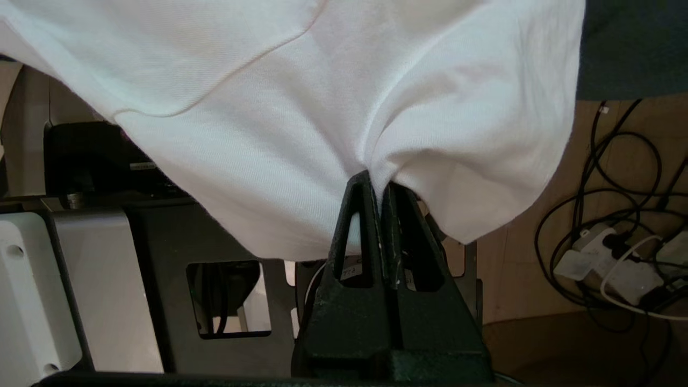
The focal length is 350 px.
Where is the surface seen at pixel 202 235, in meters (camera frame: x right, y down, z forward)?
(-0.093, 0.026, 0.223)

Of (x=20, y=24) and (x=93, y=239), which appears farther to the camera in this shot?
(x=93, y=239)

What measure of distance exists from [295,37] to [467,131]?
0.084 m

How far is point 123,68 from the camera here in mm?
162

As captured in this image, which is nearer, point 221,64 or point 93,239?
point 221,64

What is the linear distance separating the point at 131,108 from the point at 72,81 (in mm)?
31

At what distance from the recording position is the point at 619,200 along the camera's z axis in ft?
3.431

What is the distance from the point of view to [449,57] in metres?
0.133

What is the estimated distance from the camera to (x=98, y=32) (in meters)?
0.160

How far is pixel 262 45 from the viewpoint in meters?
0.151

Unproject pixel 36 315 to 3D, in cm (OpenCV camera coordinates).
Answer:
(-19.8, 7.7, 22.0)

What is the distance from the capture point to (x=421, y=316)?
0.075 metres

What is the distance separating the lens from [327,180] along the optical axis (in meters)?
0.151

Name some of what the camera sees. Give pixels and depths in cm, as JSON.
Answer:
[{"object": "garment", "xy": [323, 107], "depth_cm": 15.0}]

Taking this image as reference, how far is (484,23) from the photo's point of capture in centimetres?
13.4

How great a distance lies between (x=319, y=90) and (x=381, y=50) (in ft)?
0.101

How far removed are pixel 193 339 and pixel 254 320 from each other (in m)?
0.045
